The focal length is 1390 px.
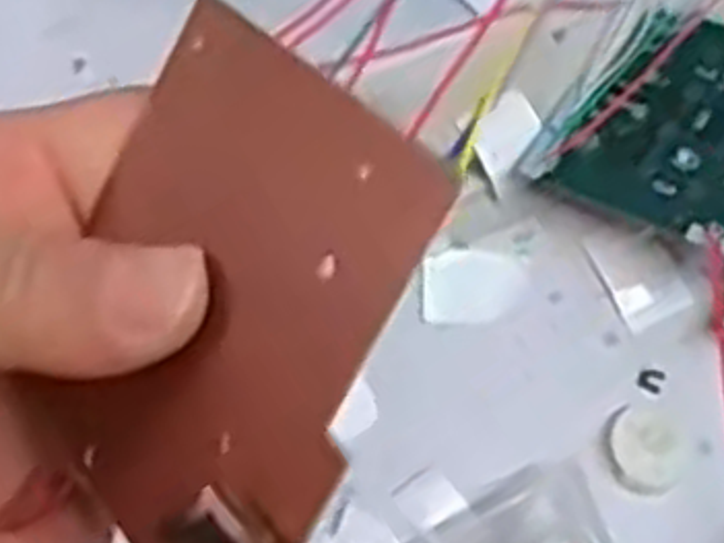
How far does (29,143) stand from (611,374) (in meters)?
0.199

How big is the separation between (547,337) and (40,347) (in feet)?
0.672

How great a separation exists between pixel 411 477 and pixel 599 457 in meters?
0.050

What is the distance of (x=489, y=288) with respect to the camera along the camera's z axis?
1.251 feet

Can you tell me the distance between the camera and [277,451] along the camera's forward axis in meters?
0.183

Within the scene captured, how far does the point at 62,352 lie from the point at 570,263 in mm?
212

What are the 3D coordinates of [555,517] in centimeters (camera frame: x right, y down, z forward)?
(4.7, 5.9, 33.6)

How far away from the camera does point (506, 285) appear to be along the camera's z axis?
0.382 m

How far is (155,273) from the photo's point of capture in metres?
0.199

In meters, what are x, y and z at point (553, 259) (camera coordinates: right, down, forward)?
(0.053, -0.003, 0.385)

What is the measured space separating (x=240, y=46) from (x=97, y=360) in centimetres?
5.2

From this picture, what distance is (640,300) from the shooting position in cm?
38.2

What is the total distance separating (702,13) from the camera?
1.283 feet

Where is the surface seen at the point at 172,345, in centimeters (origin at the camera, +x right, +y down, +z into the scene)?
(-2.7, 1.1, 19.8)

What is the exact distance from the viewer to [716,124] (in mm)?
372

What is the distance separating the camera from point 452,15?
39.6 cm

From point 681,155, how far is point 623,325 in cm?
4.9

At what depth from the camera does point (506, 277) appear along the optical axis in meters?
0.382
